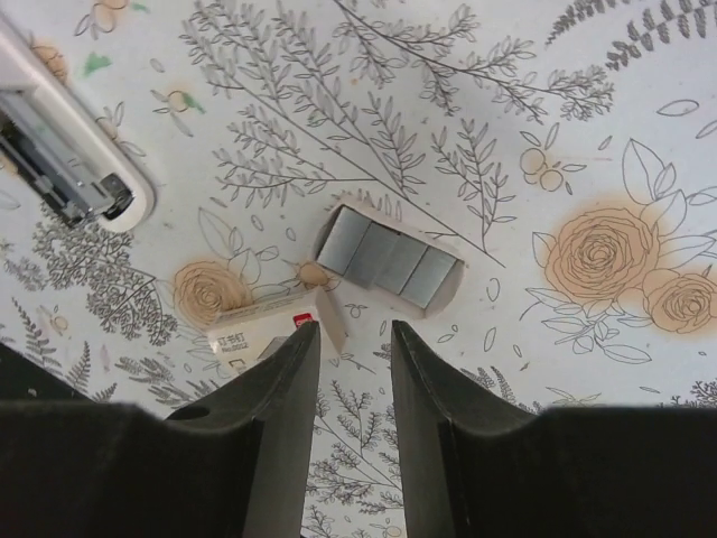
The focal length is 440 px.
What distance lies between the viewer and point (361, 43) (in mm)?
157

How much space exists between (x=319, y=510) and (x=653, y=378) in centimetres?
19.2

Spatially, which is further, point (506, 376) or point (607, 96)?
point (506, 376)

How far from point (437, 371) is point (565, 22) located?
0.126 m

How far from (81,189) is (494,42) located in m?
0.159

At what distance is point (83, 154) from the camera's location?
0.576 feet

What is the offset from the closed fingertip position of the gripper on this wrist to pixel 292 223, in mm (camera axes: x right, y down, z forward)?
(-27, -41, 39)

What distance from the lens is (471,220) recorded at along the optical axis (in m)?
0.176

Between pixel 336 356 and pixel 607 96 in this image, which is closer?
pixel 607 96

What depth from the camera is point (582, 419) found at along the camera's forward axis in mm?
33

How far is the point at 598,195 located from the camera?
16.5cm

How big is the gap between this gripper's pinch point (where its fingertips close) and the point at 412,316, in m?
0.055

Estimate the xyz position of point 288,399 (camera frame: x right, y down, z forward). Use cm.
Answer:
(-1.3, 2.4, 8.4)

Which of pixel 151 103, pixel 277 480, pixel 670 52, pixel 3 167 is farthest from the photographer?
pixel 3 167

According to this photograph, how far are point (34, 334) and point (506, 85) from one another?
263mm

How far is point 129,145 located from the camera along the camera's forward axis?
18.5 centimetres

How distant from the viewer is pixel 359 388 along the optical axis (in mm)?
218

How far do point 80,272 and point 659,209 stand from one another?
0.257 metres

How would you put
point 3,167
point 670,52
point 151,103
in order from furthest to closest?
1. point 3,167
2. point 151,103
3. point 670,52

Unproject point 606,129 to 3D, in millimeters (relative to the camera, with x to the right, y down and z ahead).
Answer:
(88, -52, 156)

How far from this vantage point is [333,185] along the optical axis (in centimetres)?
17.9

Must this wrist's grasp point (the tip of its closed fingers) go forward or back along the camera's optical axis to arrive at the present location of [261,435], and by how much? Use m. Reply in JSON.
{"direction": "back", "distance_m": 0.088}

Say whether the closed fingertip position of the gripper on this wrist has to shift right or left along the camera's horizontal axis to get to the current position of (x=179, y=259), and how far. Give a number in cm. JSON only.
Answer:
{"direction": "left", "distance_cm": 8.2}

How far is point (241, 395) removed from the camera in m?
0.084

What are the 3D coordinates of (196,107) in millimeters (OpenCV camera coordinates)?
(-65, -67, 175)

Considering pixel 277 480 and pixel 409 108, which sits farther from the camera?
pixel 409 108

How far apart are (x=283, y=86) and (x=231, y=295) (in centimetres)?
9.6
